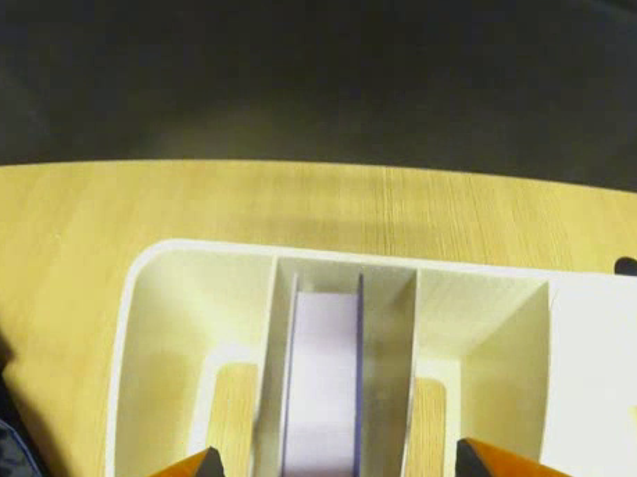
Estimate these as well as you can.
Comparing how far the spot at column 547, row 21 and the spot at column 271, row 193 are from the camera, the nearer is the spot at column 547, row 21.
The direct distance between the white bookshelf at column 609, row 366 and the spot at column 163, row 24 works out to 424 millimeters.
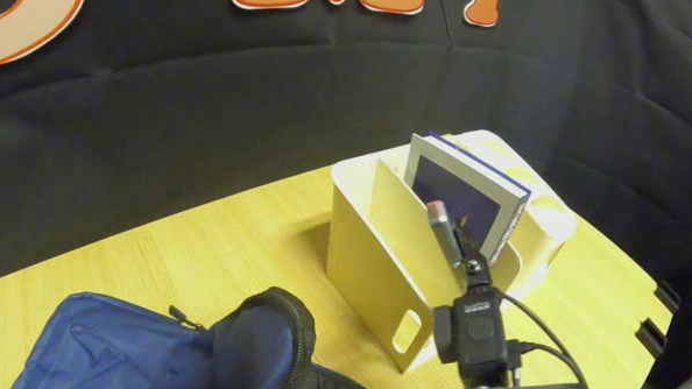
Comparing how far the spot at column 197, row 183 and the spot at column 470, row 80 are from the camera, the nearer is the spot at column 197, row 183.
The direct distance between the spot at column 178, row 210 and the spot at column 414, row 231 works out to 404 millimeters.
